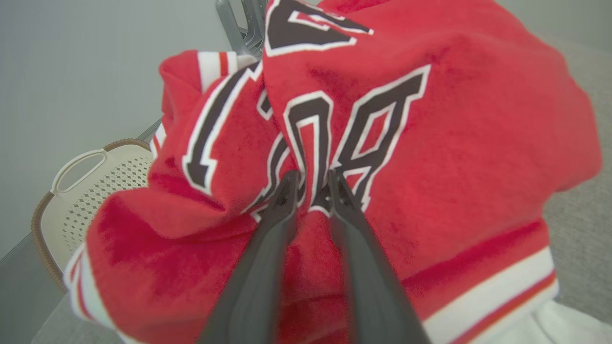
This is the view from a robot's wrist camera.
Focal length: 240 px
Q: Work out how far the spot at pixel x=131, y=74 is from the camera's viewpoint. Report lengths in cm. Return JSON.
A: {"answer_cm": 49.3}
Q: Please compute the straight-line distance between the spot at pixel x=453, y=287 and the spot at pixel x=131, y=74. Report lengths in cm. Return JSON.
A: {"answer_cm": 64.0}
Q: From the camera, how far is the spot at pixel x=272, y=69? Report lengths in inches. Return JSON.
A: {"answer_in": 3.7}
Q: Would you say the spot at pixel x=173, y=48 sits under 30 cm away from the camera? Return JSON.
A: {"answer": false}
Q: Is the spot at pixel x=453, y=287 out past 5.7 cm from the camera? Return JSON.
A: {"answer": true}
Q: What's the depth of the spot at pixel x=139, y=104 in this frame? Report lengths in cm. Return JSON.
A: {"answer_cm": 53.6}
